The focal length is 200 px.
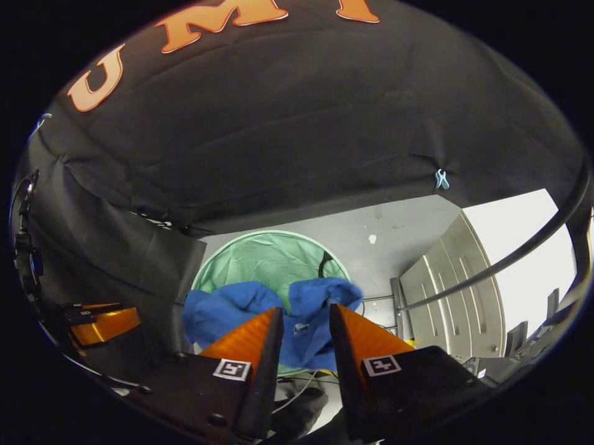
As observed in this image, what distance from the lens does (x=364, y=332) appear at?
0.10 meters

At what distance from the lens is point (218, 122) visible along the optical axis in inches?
20.17

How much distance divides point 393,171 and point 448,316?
73.3 cm

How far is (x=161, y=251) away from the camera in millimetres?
823

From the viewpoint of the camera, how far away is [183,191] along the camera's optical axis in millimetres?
733

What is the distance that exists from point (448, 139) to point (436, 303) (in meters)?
0.80

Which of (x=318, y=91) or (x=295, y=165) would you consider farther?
(x=295, y=165)

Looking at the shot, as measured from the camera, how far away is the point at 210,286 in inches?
19.04

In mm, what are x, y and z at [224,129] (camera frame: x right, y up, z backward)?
(-232, 338, -540)

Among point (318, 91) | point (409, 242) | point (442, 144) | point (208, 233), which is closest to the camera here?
point (318, 91)

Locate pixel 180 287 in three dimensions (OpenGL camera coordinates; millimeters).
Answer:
(-636, -400, -897)

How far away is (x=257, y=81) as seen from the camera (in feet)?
1.36

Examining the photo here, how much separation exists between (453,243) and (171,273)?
116.3cm

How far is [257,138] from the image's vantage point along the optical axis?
23.53 inches

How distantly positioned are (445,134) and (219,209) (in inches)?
44.59

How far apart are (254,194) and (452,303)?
835 millimetres

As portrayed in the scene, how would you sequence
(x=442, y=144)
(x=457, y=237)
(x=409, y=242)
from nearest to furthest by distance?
1. (x=457, y=237)
2. (x=442, y=144)
3. (x=409, y=242)

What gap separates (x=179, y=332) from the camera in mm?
810

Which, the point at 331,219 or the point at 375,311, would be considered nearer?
the point at 375,311

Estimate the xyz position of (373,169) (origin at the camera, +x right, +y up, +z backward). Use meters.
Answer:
(0.337, 0.267, -0.805)

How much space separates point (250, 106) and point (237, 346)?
628 millimetres

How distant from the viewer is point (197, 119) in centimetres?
48.4
